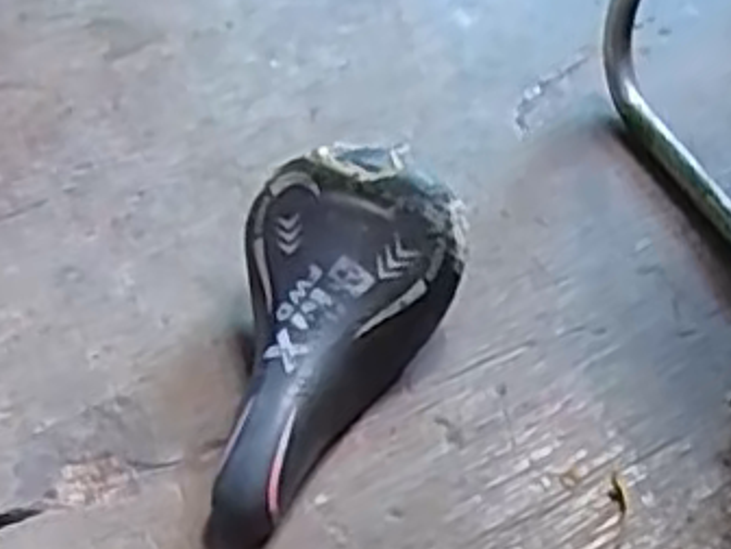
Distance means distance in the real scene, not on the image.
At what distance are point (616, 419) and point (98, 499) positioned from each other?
300 millimetres

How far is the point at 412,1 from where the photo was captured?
1.034 m

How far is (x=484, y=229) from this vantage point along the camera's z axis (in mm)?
823

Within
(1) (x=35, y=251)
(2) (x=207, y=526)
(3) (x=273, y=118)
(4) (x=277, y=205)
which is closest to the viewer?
(2) (x=207, y=526)

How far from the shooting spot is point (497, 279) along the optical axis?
2.610ft

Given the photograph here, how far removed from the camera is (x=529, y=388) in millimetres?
740

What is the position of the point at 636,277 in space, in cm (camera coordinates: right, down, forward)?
(17.6, 0.2, 79.7)

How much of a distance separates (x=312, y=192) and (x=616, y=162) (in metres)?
0.249

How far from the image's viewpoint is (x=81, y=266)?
82.9 cm

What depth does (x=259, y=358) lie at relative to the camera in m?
0.701

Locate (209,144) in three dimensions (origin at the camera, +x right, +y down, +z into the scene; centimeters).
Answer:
(-11.3, -9.4, 90.9)

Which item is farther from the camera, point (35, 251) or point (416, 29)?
point (416, 29)

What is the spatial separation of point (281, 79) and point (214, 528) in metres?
0.408

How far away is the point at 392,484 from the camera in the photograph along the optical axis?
69.5cm

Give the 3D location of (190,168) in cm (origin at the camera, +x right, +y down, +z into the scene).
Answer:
(-12.5, -7.6, 89.8)

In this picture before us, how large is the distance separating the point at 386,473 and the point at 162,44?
1.504 feet

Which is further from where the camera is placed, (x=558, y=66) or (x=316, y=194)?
(x=558, y=66)

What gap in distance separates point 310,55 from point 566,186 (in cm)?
24.7

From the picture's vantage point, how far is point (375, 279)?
717 mm

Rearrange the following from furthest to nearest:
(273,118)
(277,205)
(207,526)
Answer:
(273,118)
(277,205)
(207,526)

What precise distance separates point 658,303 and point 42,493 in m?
0.389

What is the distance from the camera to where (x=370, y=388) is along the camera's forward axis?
729 millimetres

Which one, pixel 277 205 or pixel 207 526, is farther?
pixel 277 205
